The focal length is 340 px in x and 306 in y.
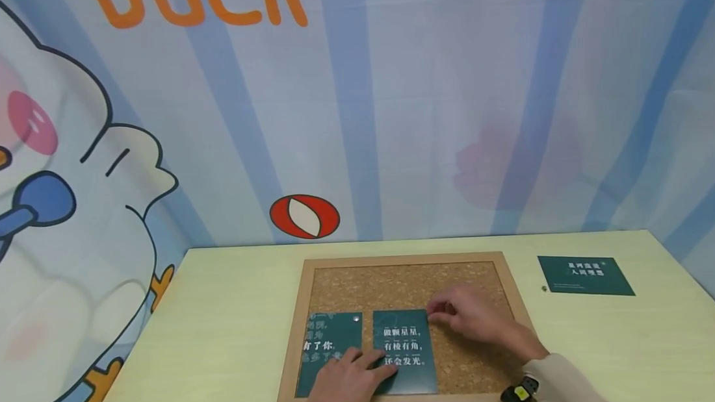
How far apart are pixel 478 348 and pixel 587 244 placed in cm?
35.9

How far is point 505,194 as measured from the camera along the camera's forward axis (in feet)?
2.114

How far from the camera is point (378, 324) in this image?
1.857 feet

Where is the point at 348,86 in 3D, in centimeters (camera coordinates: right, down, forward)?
(-1.2, -18.4, 48.9)

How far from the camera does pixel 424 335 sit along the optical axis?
545 millimetres

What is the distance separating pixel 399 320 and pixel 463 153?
335 mm

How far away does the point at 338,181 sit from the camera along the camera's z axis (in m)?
0.623

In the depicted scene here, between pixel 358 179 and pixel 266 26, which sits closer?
pixel 266 26

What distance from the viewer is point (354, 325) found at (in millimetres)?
569

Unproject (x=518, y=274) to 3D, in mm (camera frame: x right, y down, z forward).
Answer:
(304, 154, 623)

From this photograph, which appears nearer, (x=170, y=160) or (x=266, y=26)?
(x=266, y=26)

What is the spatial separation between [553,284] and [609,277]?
10.8cm

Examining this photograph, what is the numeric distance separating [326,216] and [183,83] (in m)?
0.349

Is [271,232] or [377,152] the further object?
[271,232]

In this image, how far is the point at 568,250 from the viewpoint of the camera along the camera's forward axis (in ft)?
2.193

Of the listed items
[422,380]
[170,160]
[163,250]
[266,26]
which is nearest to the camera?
[266,26]

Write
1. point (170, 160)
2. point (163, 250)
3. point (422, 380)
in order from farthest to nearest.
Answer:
point (163, 250), point (170, 160), point (422, 380)

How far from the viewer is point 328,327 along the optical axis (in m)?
0.569

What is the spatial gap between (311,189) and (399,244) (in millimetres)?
232

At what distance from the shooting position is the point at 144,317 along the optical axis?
0.613 meters

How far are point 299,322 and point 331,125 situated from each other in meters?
0.368

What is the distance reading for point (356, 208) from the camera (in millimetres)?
671

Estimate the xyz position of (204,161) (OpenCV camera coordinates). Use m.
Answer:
(-0.270, -0.077, 0.605)
